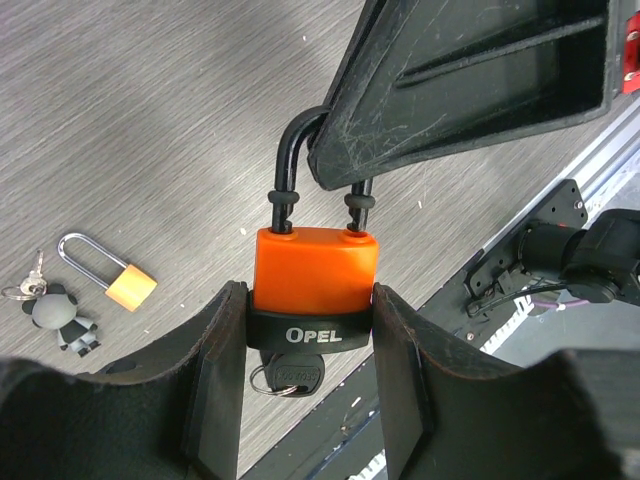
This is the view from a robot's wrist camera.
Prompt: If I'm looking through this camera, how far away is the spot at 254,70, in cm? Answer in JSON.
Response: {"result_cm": 32}

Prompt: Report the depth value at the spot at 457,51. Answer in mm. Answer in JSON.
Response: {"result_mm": 102}

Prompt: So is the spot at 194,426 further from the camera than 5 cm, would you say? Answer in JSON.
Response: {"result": true}

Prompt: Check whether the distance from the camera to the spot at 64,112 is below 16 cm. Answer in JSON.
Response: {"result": false}

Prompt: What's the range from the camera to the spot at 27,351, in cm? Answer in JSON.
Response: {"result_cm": 29}

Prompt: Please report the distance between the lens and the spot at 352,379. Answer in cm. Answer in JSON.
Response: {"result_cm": 41}

